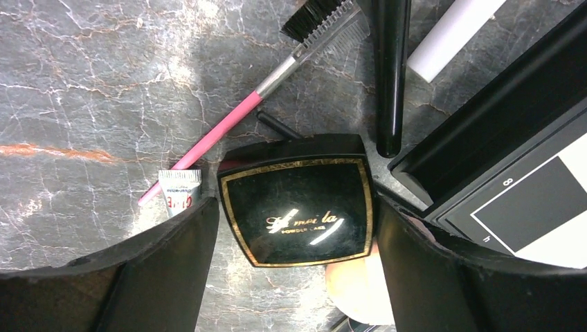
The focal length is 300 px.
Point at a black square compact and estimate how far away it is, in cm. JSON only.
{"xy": [296, 182], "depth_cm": 12.1}
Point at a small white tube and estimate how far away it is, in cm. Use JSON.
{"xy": [467, 14], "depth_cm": 10.4}
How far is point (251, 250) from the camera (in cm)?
13.5
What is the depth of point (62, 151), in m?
0.14
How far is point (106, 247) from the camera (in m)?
0.17
